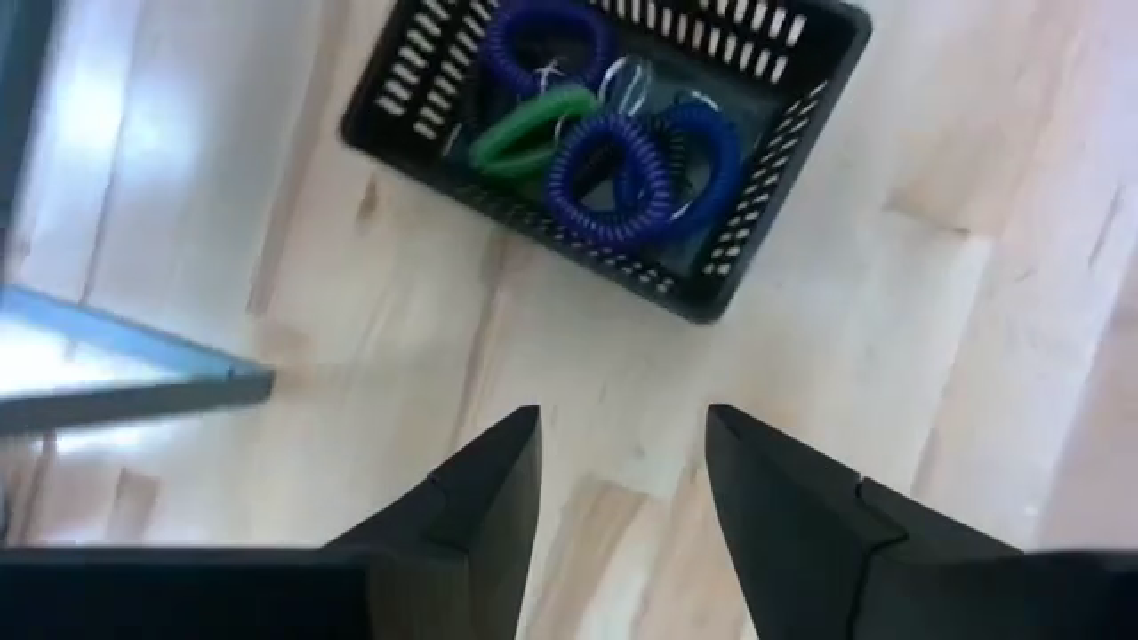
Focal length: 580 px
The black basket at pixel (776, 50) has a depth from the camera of 21.0 centimeters.
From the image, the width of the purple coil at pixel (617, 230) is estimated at 4.7 centimeters.
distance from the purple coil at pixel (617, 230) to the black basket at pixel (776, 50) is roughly 8.7 centimeters
